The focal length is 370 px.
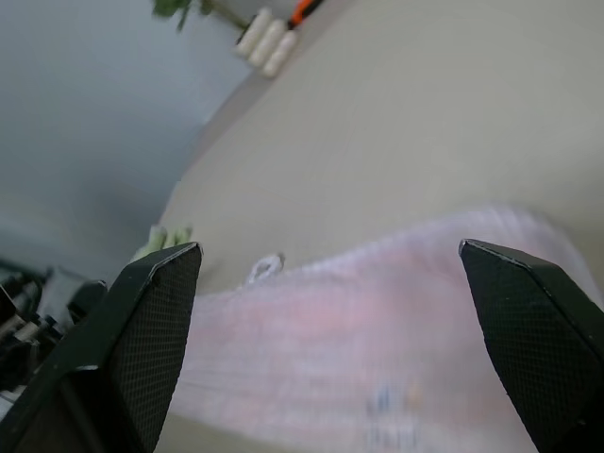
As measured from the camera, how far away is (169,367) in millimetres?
76

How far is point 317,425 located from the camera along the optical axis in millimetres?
212

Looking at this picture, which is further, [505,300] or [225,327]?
[225,327]

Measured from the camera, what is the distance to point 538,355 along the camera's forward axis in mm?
69

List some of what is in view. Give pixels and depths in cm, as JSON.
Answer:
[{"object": "towel", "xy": [377, 350], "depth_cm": 19.7}]

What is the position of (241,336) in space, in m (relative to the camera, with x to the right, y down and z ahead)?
(-0.047, 0.093, 0.310)

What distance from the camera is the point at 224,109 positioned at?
869 millimetres

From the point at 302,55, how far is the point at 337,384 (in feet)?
1.685

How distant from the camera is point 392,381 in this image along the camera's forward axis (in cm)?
18.5

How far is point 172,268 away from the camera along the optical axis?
0.082m

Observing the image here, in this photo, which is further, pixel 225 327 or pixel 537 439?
pixel 225 327

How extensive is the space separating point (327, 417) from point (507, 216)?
5.62 inches

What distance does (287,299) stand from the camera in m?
0.276

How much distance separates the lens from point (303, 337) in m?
0.248

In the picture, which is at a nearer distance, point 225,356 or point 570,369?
point 570,369

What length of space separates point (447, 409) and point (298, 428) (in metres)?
0.102

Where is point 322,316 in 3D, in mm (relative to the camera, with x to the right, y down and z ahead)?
(16, 59, 239)

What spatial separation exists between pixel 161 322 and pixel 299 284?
20.2cm
